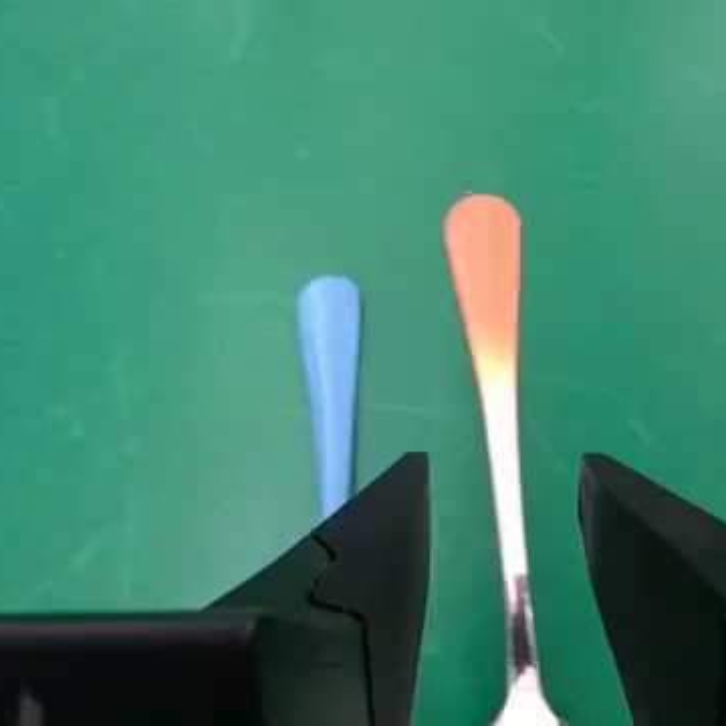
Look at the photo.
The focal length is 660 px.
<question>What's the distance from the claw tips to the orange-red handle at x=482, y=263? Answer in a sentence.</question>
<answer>The gap is 96 millimetres.</answer>
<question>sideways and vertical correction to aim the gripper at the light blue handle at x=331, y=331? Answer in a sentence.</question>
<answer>Translate 42 millimetres to the left and 3 millimetres up.</answer>
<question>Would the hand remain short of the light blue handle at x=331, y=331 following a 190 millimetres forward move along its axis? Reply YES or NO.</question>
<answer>NO</answer>
